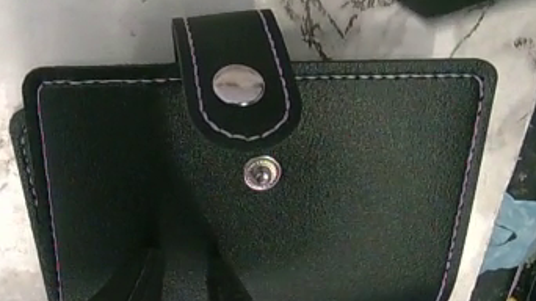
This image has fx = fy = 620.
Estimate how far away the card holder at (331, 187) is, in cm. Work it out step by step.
Real size ≈ 10.6 cm
Edges: (29, 204), (481, 146)
Size in pixels = √((481 − 29)² + (204 − 146)²) = 456 px
Depth = focal length × real size ÷ size in pixels = 620 × 10.6 ÷ 456 = 14.4 cm
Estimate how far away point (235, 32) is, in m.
0.124
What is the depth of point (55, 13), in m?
0.135
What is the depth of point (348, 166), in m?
0.141
